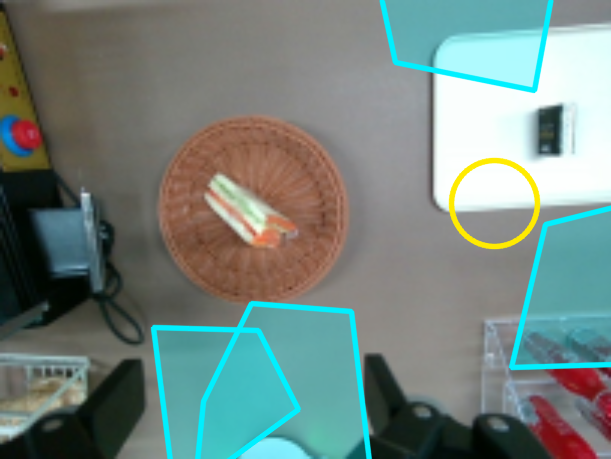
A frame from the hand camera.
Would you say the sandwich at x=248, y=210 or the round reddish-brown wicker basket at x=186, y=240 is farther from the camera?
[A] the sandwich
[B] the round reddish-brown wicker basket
B
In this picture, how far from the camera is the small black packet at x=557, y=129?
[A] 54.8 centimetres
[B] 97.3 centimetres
A
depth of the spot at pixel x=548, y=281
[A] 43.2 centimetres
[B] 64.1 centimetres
B
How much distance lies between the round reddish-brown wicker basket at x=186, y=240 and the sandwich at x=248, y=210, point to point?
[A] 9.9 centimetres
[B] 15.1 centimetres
B
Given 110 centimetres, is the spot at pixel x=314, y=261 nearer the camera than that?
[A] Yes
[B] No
A
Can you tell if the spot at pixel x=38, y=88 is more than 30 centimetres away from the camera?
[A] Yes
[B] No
A
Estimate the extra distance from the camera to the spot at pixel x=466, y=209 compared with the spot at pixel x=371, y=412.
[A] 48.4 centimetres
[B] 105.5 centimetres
A
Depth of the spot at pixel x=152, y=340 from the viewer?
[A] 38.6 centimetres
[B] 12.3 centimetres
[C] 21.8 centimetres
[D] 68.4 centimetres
D
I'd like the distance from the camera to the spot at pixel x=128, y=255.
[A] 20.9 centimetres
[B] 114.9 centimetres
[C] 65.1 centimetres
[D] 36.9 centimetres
C
